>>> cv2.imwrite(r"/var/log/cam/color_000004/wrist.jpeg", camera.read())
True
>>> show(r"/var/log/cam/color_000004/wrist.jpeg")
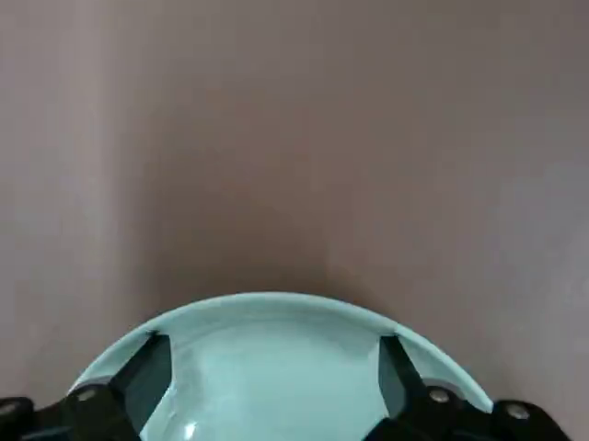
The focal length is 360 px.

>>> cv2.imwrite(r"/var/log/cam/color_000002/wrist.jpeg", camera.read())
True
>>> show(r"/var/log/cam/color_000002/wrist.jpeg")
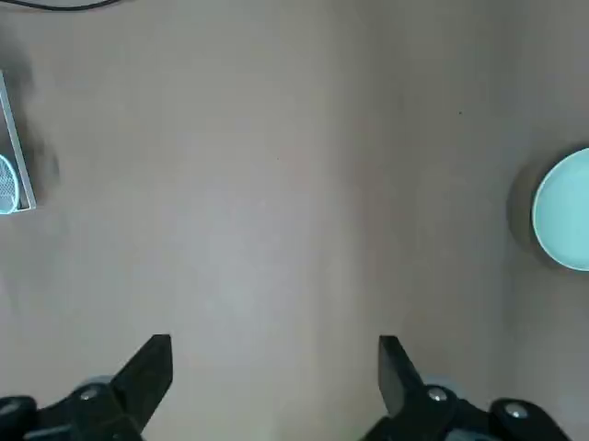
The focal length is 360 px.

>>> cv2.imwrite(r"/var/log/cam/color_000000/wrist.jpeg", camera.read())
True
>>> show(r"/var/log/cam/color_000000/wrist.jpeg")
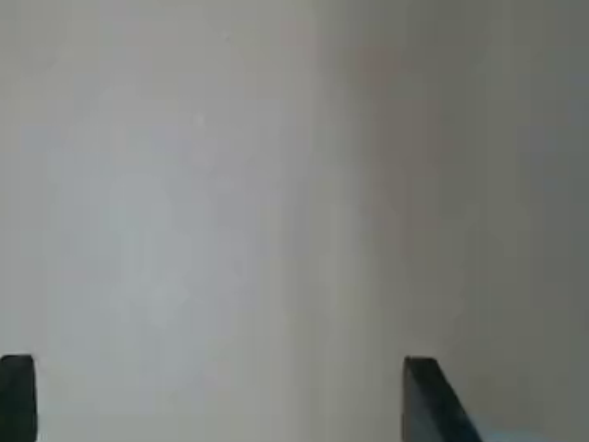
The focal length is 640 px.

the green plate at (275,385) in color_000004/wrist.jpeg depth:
6.2 inches
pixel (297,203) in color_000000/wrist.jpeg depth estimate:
23.6 inches
